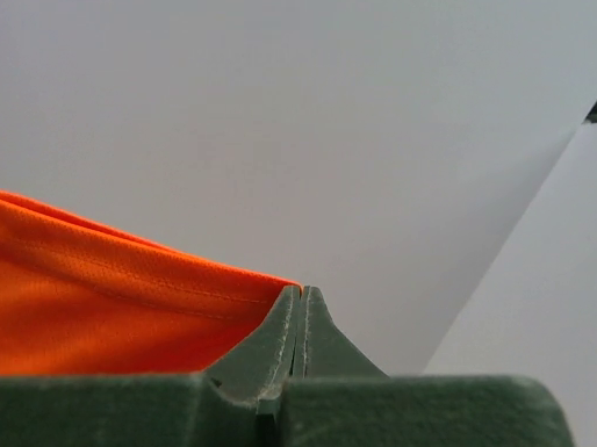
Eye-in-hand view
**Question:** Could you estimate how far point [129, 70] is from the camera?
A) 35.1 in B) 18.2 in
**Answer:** A) 35.1 in

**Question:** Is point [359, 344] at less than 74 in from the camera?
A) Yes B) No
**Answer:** A) Yes

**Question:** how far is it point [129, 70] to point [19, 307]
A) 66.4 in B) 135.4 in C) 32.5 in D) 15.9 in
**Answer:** C) 32.5 in

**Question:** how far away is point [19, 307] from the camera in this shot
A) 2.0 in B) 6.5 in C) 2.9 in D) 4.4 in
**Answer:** B) 6.5 in

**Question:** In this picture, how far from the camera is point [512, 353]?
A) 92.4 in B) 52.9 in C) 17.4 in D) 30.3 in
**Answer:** D) 30.3 in

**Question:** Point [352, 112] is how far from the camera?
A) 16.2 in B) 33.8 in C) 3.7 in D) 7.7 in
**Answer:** B) 33.8 in

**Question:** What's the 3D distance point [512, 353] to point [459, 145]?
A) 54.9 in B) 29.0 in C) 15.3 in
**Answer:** C) 15.3 in

